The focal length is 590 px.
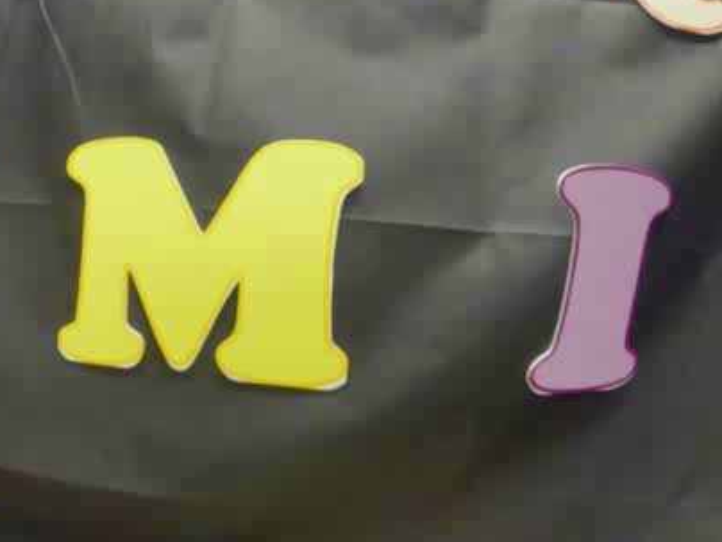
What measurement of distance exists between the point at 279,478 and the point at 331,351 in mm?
178

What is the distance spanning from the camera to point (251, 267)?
62.3 cm

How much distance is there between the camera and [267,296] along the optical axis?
0.62 meters

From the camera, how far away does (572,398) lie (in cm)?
65.0

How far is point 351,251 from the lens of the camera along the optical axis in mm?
636

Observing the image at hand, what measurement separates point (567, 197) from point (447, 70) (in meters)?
0.23

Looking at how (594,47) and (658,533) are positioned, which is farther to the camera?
(594,47)

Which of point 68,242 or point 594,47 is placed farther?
point 594,47

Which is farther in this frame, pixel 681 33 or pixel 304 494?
pixel 681 33

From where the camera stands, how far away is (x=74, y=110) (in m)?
0.62

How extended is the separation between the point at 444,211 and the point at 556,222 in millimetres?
139

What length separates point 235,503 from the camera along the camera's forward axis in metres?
0.60

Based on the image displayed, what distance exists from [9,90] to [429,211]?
569mm

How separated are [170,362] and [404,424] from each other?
10.94 inches

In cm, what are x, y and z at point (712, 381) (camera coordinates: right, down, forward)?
(47.6, 15.3, 65.0)

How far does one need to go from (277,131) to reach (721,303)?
61.6 cm

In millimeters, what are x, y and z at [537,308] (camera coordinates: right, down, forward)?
(206, 46, 645)

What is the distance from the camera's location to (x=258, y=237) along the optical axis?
627mm

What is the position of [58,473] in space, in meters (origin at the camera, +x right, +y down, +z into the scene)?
(-0.360, 0.271, 0.576)

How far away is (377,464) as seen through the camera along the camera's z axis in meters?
0.63

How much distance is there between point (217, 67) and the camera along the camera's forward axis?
641 mm
